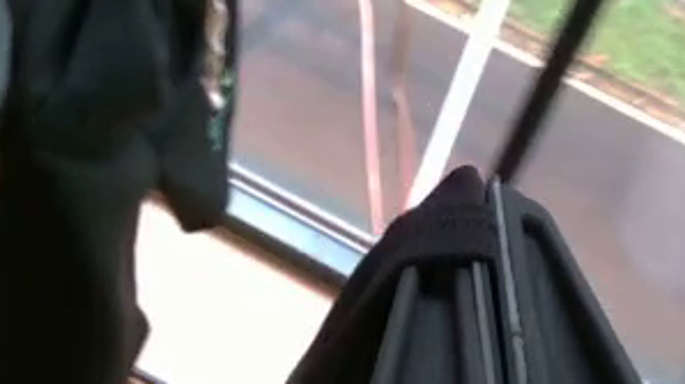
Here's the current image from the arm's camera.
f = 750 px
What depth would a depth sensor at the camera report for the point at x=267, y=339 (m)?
around 1.47 m
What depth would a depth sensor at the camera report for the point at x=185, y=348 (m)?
around 1.43 m
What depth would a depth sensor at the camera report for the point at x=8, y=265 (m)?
around 0.52 m
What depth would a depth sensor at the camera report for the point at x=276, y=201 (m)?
around 1.66 m
